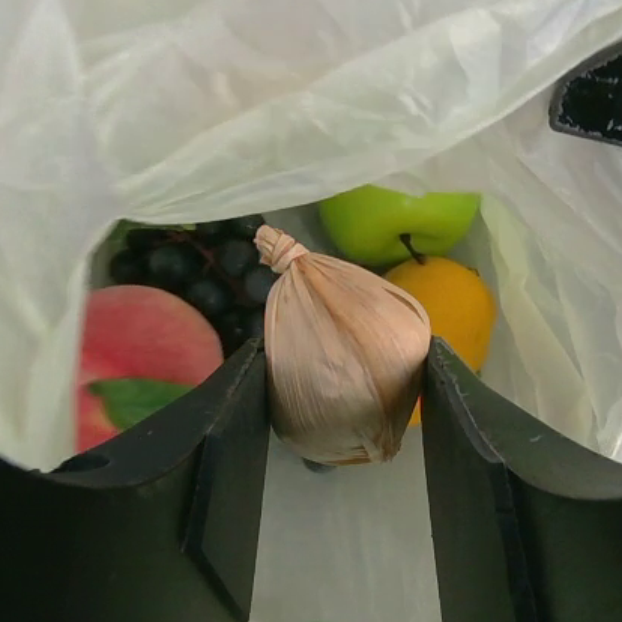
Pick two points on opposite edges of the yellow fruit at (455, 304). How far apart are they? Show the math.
Physical span ≈ 5.2 cm
Edges: (419, 261), (489, 344)
Apparent span = √((489 − 419)² + (344 − 261)²) = 109 px
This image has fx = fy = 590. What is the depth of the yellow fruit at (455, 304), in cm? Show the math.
Distance = focal length × physical span ÷ apparent span = 590 × 5.2 ÷ 109 = 28.1 cm
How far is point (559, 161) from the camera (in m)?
0.164
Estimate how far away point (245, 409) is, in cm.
10.4
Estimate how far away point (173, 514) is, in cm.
6.1
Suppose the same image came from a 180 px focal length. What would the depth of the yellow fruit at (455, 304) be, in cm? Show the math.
Distance = focal length × physical span ÷ apparent span = 180 × 5.2 ÷ 109 = 8.6 cm
